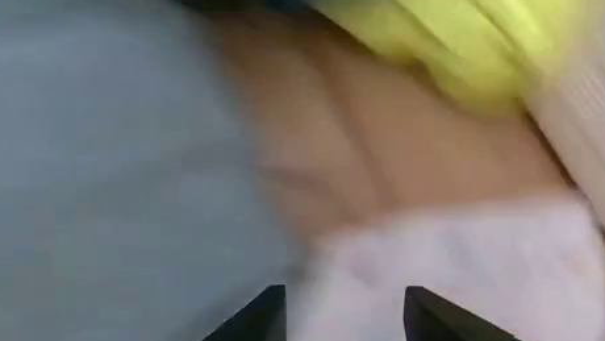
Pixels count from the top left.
1. If the robot grabbed at the view's centre and missed the grey garment seen at (59,190), on which side of the grey garment seen at (59,190) did that attempt land, left or right?
right
2. With pixel columns counted from the left edge, is the centre column minus the grey garment seen at (59,190)'s column negative or positive?
positive
